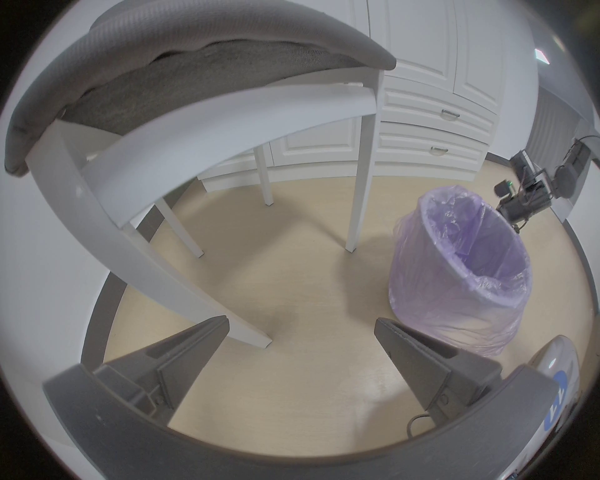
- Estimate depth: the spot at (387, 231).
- 19.4 inches
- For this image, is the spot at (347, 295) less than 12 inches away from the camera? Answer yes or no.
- no
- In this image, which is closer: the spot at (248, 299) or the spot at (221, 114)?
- the spot at (221, 114)
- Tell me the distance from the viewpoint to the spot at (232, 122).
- 3.0 inches
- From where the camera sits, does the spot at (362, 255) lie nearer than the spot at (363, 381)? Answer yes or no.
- no
